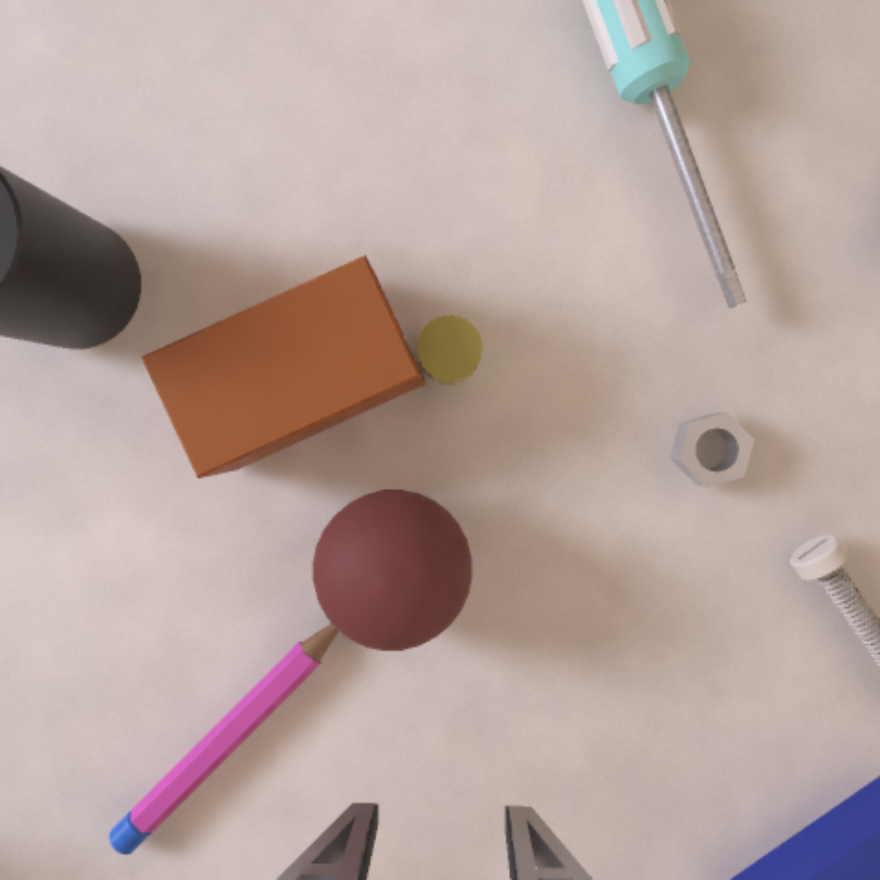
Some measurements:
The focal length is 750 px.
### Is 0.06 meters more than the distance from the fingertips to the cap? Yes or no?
no

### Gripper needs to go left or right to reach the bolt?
Right, that's it.

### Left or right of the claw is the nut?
Confirmed: right.

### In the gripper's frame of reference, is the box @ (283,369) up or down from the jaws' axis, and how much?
Should be 0.087 meters up.

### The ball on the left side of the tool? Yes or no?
yes

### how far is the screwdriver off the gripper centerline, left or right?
Approximately 0.055 meters right.

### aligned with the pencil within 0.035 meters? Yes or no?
no

